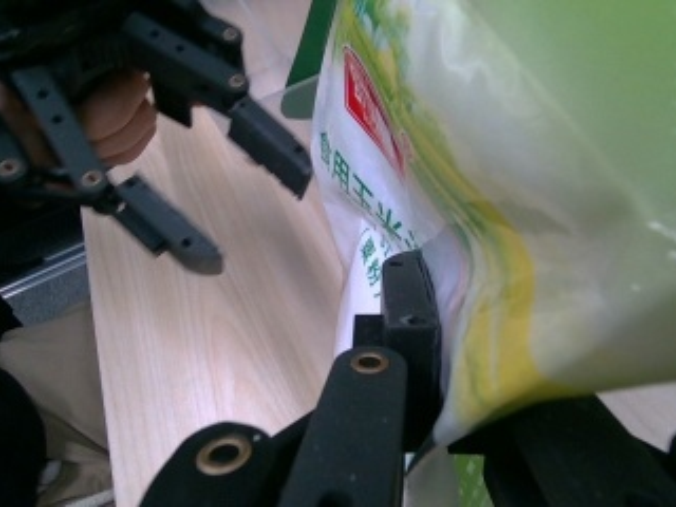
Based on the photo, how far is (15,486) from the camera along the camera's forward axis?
0.309 metres

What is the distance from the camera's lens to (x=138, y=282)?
0.300 meters

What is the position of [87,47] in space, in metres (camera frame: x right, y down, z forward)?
(-0.093, -0.077, 0.178)

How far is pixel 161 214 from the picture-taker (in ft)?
0.515

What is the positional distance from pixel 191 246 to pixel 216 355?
11.5 cm

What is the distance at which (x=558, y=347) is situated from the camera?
0.055m

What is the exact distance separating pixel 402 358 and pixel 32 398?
0.390m

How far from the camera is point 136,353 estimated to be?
0.873ft

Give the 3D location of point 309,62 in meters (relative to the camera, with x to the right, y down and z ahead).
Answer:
(-0.017, -0.121, 0.292)

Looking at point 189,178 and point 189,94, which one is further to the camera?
point 189,178

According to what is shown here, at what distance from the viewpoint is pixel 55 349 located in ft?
1.251

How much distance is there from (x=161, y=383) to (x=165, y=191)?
15.4cm

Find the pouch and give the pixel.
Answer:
[586, 191]

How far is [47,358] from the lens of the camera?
1.244 feet

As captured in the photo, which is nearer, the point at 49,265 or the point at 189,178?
the point at 189,178

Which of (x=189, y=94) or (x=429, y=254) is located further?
(x=189, y=94)

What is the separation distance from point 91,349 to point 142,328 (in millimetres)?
129

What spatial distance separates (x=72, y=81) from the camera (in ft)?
0.595
